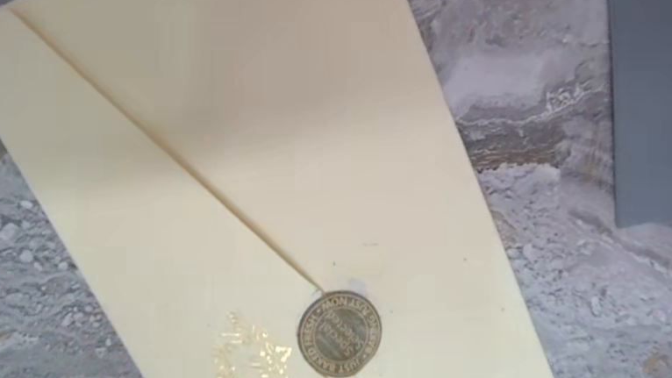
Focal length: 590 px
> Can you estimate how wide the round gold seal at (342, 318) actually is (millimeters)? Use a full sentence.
Side to side, the width of the round gold seal at (342, 318) is about 24 mm.
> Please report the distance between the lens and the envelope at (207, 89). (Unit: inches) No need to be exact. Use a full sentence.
Seen from the camera, the envelope at (207, 89) lies at a depth of 6 in.
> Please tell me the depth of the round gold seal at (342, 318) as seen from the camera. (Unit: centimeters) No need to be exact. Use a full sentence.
The round gold seal at (342, 318) is at a depth of 18 cm.
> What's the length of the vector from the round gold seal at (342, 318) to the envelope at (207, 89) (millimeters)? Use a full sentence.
The distance separating the round gold seal at (342, 318) and the envelope at (207, 89) is roughly 73 mm.
